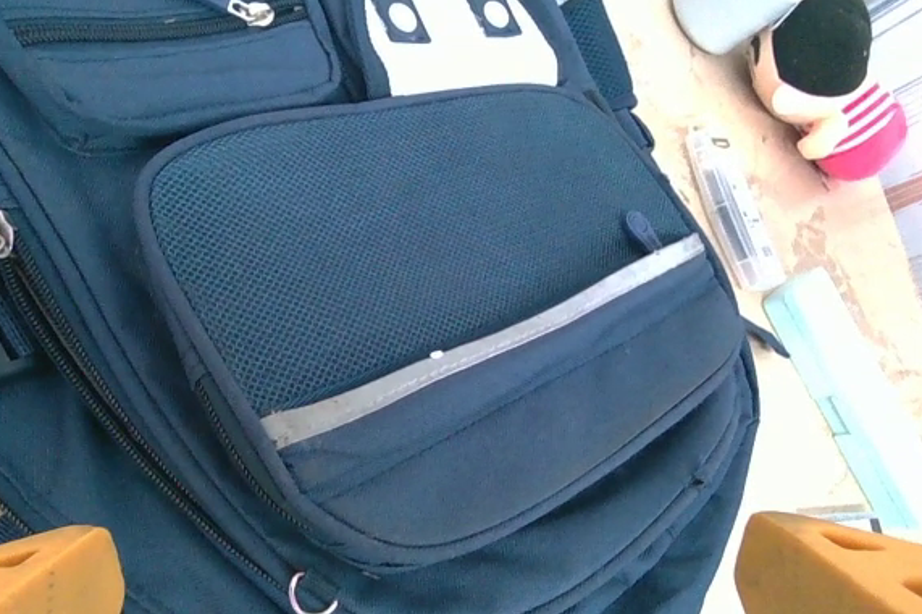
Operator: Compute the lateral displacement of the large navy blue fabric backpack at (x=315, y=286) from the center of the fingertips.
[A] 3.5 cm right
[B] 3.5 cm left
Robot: B
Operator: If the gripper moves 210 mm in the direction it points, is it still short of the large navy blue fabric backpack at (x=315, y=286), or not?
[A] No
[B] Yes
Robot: A
